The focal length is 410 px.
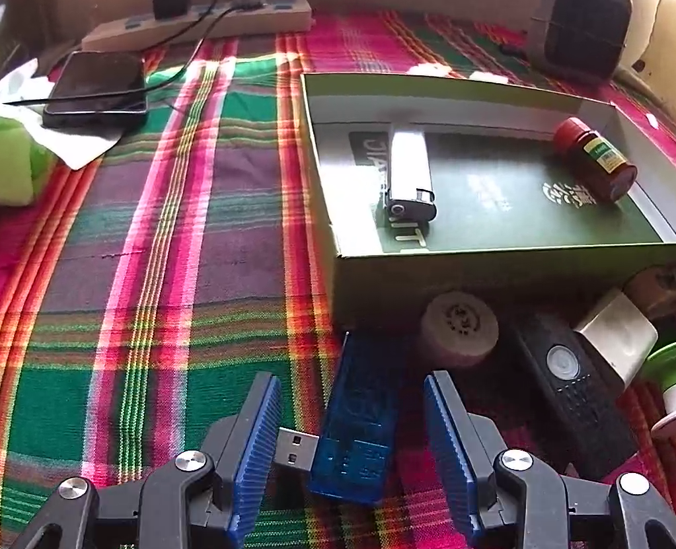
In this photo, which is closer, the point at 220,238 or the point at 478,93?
the point at 220,238

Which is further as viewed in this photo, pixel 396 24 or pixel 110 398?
pixel 396 24

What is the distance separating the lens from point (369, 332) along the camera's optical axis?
0.440ft

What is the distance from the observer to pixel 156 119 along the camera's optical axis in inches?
9.67

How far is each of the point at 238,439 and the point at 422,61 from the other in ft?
1.186

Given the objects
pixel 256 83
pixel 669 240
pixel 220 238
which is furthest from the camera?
pixel 256 83

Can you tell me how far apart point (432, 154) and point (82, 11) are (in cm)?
55.4

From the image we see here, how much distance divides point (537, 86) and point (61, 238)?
41.3 centimetres

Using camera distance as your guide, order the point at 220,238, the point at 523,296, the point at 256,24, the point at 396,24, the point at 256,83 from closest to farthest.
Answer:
the point at 523,296 < the point at 220,238 < the point at 256,83 < the point at 256,24 < the point at 396,24

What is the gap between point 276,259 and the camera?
17.0 centimetres

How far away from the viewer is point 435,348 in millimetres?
129

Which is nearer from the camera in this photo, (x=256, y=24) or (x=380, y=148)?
(x=380, y=148)

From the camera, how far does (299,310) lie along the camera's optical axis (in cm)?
15.4

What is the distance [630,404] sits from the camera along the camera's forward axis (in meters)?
0.132

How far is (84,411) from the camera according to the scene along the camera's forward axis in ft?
0.396

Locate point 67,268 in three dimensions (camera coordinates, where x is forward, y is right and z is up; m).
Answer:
(0.161, -0.127, 0.003)

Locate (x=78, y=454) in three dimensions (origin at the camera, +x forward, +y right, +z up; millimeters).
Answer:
(110, -91, -62)

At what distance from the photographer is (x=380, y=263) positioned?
4.97 inches

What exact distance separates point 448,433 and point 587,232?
16.7 centimetres

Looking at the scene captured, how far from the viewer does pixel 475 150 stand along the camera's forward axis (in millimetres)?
234

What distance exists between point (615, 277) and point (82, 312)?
0.235 m

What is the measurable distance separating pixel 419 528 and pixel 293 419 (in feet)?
0.177

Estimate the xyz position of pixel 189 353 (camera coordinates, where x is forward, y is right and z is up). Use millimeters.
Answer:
(140, -54, -29)
